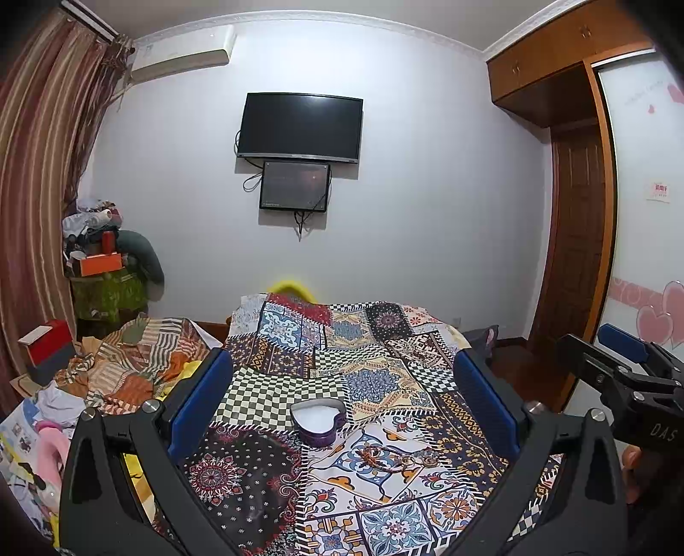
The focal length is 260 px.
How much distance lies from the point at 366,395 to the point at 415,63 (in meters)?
2.020

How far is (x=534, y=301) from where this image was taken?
1873 millimetres

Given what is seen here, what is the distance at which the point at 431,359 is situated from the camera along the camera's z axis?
75.4 cm

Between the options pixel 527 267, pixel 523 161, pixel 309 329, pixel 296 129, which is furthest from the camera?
pixel 527 267

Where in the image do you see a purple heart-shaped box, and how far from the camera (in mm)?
(317,424), 394 mm

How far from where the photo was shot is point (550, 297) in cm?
163.0

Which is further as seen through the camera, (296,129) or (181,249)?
(181,249)

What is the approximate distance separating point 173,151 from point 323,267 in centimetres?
129.2

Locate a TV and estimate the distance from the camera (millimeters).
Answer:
(299, 128), 1355 millimeters

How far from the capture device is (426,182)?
5.193ft

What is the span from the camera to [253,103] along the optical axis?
4.191 ft

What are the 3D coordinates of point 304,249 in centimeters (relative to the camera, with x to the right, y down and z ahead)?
(-23.1, -16.1, 158.5)

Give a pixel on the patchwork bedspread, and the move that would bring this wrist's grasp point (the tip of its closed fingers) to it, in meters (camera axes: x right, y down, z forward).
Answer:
(376, 385), offset (0.075, 0.204, 0.402)

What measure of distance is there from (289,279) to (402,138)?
45.70 inches

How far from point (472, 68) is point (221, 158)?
6.577ft

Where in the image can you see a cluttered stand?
[107, 278]

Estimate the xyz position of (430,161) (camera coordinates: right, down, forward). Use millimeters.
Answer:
(583, -757, 1554)

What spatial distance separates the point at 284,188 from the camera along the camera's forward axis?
4.680 ft

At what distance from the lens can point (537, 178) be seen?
5.507 feet

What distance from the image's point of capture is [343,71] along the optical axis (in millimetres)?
1348

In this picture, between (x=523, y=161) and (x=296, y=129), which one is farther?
(x=523, y=161)
